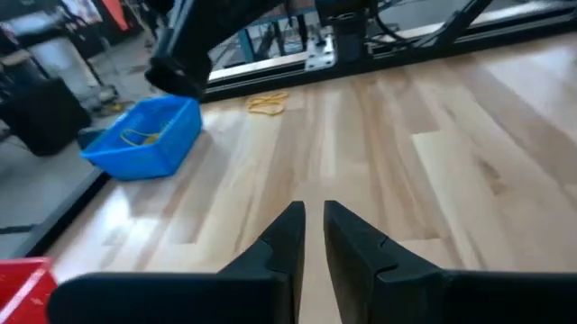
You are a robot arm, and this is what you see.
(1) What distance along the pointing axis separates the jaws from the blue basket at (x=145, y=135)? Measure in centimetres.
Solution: Something like 35.8 centimetres.
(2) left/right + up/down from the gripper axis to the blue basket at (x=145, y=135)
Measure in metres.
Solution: The alignment correction needed for the blue basket at (x=145, y=135) in gripper coordinates is 0.244 metres to the left and 0.060 metres down.
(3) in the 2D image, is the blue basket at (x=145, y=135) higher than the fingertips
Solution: Yes.
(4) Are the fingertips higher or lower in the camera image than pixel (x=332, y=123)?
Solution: In the camera image, the fingertips appear lower than pixel (x=332, y=123).
